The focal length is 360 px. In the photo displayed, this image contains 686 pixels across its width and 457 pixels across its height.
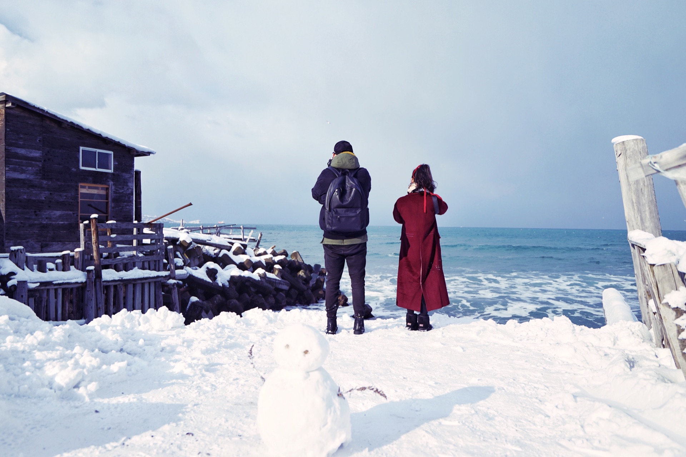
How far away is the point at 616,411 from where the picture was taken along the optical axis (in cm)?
212

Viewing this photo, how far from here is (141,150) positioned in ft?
45.5

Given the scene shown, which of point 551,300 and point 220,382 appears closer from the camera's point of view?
point 220,382

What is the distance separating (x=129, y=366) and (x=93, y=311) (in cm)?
616

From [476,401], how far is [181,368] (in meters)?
2.30

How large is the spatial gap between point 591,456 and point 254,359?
2.57m

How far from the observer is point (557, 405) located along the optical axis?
7.71 ft

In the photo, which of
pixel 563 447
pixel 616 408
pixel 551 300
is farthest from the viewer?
pixel 551 300

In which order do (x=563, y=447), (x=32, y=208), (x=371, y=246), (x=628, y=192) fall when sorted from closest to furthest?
(x=563, y=447)
(x=628, y=192)
(x=32, y=208)
(x=371, y=246)

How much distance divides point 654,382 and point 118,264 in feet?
32.3

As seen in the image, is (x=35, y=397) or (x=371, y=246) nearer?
(x=35, y=397)

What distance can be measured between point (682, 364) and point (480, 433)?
170 centimetres

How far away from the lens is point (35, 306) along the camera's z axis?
7129mm

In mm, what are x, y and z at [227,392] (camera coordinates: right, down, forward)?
(-822, 1172, 2562)

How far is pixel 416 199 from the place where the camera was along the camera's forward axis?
4.46m

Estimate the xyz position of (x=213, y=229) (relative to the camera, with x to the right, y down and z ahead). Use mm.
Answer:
(-12516, 138, 34812)

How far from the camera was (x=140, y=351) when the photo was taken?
10.9 feet

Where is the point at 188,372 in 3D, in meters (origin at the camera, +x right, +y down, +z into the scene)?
(-1.25, 1.17, 2.91)

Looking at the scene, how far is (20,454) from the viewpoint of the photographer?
5.75 ft

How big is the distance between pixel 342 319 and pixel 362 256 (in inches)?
54.6

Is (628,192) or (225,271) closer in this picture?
(628,192)

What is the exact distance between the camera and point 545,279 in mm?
22172

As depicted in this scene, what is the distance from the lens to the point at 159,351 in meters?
3.40
